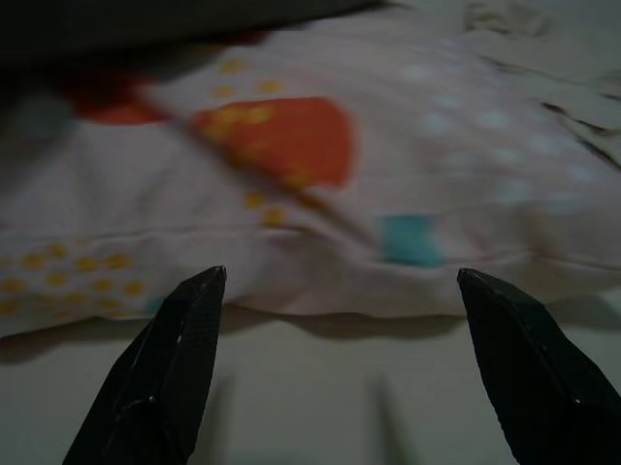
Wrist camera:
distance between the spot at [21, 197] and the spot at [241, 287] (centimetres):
9.7
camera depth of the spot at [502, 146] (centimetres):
18.7
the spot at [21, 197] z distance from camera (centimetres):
16.3
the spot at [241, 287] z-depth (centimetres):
18.3
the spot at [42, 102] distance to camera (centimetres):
18.0
